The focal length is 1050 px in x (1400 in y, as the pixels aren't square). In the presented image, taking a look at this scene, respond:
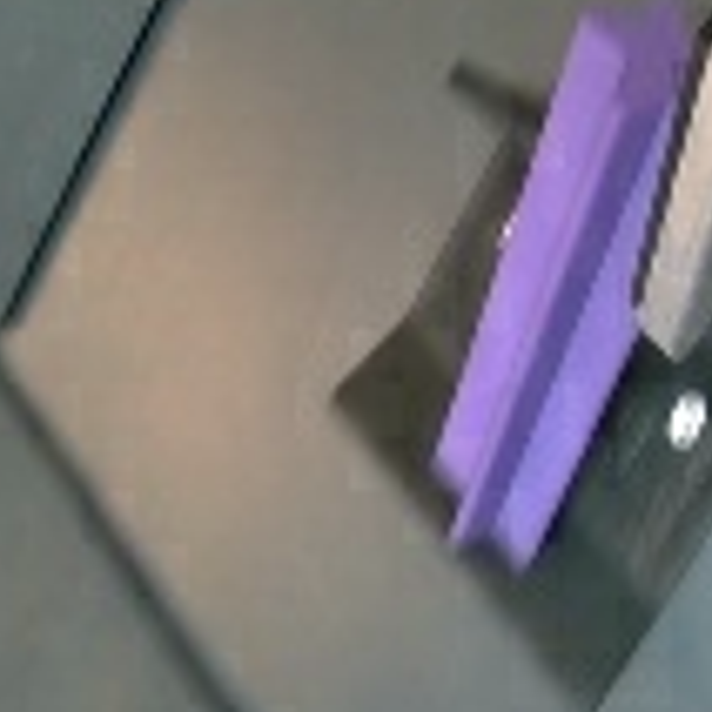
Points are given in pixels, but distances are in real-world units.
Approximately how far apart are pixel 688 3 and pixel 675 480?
12.3cm

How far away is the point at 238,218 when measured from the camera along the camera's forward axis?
0.435 metres

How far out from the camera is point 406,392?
382 millimetres

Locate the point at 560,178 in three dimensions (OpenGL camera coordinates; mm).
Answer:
(55, 36, -279)

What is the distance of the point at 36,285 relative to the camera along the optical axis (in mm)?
484

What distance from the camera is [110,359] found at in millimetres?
467

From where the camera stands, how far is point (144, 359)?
1.503 feet

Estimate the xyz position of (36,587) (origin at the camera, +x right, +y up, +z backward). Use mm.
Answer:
(-134, -72, -454)

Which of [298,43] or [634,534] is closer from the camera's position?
[634,534]

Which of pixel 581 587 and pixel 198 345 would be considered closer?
pixel 581 587

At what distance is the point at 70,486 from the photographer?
1.564ft

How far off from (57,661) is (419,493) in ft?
0.568

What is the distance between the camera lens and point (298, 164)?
421 mm

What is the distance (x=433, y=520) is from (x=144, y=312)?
0.533ft

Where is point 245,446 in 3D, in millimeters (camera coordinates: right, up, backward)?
(-45, -27, -437)

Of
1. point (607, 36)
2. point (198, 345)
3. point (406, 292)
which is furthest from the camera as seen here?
point (198, 345)

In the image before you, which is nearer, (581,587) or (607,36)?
(607,36)

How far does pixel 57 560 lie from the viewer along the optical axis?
46.0 centimetres

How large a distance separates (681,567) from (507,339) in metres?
0.093

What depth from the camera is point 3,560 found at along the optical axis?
458 mm

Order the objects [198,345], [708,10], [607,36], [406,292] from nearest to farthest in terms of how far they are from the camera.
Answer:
[607,36], [708,10], [406,292], [198,345]

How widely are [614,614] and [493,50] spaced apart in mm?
157

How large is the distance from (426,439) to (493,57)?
0.109m
